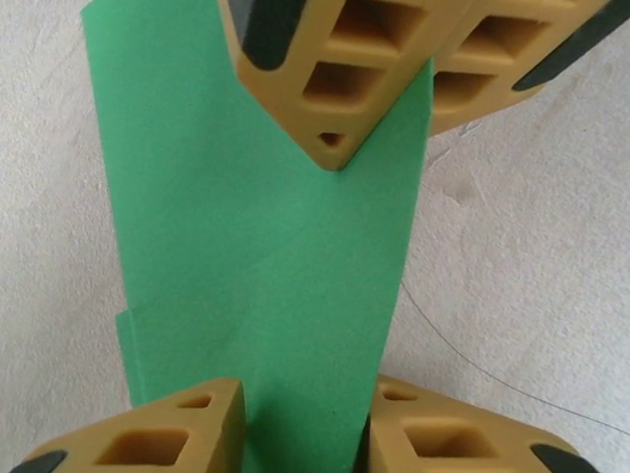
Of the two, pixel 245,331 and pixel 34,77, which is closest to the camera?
Pretty sure it's pixel 245,331.
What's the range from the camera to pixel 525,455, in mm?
Around 63 millimetres.
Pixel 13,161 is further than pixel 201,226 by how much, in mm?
21 millimetres more distance.
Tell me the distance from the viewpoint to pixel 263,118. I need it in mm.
It's roughly 116 millimetres from the lens.
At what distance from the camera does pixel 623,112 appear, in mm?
Close to 105 millimetres.
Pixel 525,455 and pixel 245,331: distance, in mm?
Close to 59 millimetres.
